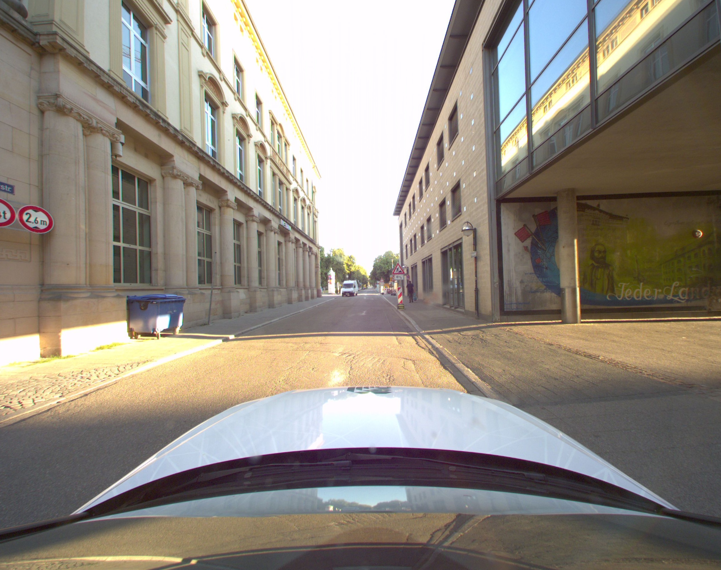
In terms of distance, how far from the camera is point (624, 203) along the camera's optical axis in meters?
9.23

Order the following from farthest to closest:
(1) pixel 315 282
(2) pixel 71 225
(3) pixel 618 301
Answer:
(1) pixel 315 282, (3) pixel 618 301, (2) pixel 71 225

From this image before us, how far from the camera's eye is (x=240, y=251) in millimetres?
16353

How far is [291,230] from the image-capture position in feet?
79.3

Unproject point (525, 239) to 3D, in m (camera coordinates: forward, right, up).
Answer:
(9.26, 5.47, 1.48)

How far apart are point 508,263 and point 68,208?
12.3 m

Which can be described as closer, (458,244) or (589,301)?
(589,301)

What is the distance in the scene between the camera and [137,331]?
820 cm

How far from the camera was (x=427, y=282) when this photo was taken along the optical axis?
66.7 ft

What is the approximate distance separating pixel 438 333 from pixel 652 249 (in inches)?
313

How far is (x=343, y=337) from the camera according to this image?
8.14 meters

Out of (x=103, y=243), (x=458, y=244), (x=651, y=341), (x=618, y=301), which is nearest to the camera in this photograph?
(x=651, y=341)

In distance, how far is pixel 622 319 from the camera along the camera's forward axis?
356 inches

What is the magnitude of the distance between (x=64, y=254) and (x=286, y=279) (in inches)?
702

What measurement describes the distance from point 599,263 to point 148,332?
48.4ft

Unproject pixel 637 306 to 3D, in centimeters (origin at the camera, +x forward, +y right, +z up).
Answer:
(915, 923, -78)

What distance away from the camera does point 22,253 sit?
5.88m

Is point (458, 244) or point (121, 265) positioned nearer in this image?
point (121, 265)

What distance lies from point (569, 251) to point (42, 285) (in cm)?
1411

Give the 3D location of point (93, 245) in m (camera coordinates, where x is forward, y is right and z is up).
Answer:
(7.05, -7.12, 0.98)

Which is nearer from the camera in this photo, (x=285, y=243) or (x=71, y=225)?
(x=71, y=225)

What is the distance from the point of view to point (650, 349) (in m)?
5.11

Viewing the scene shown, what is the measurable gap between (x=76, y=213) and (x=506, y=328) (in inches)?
458
